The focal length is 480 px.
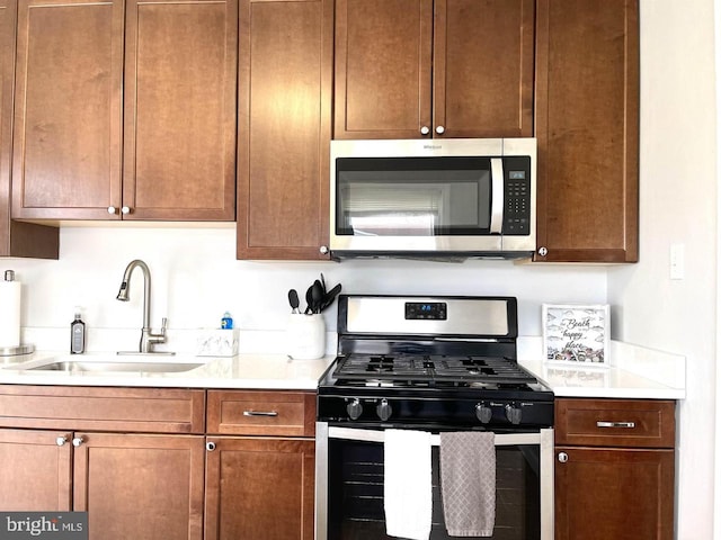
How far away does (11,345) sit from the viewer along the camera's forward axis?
2.18 metres

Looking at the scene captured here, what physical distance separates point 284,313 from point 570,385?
1.26 meters

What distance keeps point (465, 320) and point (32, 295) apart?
2068 mm

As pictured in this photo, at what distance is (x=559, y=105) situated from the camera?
1.88 m

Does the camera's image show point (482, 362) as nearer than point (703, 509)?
No

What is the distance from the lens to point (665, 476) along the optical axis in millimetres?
1543

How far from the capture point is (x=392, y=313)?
2.15m

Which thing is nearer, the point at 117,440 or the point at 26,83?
the point at 117,440

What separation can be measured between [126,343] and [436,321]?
4.77 ft

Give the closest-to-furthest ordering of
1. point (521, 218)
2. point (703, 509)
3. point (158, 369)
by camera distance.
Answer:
point (703, 509)
point (521, 218)
point (158, 369)

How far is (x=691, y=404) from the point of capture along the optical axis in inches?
59.4

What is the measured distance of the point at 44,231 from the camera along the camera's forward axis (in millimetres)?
2225

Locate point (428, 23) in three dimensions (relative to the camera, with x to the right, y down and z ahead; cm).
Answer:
(27, -98, 191)

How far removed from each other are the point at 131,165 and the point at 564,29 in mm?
1818

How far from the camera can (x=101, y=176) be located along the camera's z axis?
2.00 meters

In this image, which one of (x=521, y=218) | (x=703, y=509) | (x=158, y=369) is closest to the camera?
(x=703, y=509)

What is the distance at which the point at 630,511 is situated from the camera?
155 cm

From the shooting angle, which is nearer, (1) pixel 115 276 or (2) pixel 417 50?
(2) pixel 417 50

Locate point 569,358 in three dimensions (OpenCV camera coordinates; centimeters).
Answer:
(88, 37, 203)

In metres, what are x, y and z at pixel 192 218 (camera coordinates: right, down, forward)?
(-0.69, -0.21, 1.98)

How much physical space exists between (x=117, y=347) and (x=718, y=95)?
98.5 inches

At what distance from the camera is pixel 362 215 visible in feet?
6.12

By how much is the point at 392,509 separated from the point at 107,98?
1920 millimetres
